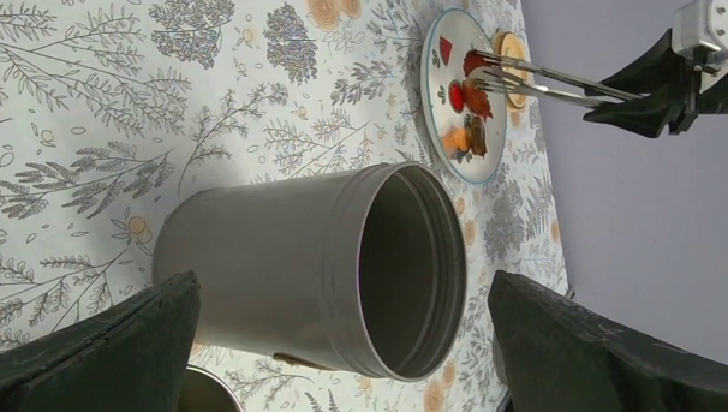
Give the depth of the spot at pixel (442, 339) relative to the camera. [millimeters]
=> around 273 mm
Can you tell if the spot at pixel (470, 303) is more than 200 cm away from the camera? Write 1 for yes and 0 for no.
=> 0
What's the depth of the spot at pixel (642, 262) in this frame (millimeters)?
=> around 890 mm
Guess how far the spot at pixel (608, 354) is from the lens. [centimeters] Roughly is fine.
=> around 8 cm
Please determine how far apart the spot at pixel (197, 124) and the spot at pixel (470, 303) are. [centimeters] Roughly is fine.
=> around 42 cm
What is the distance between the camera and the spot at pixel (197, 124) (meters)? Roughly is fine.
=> around 0.34 m
